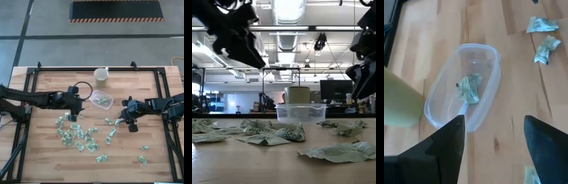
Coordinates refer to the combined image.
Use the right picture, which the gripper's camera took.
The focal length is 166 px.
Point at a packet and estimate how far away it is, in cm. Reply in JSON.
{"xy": [470, 88], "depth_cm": 27.8}
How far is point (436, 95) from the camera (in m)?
0.284
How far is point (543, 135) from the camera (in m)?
0.079
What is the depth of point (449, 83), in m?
0.316
